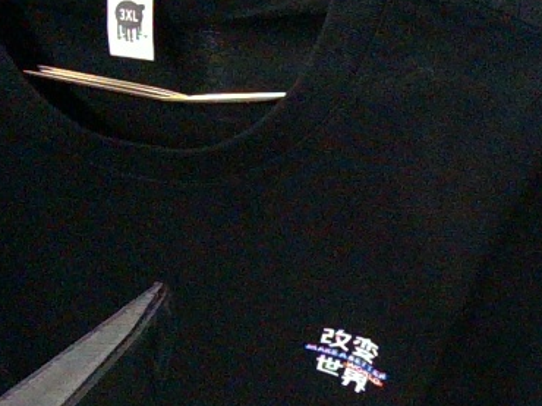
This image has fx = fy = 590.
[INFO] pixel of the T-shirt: (x=324, y=222)
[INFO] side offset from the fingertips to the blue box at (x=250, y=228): Can't see any blue box.
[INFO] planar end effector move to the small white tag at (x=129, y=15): Left 9.8 centimetres, up 1.5 centimetres.
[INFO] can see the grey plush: No.
